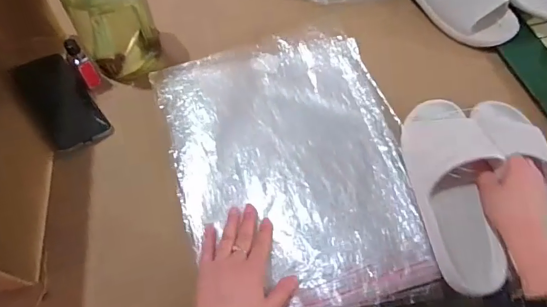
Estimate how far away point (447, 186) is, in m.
0.51
